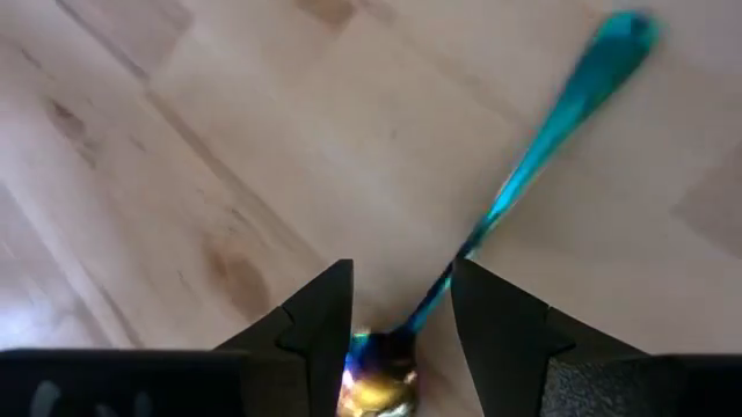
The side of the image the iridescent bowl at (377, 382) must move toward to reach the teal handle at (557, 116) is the right.
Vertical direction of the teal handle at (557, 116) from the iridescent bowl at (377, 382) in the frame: up
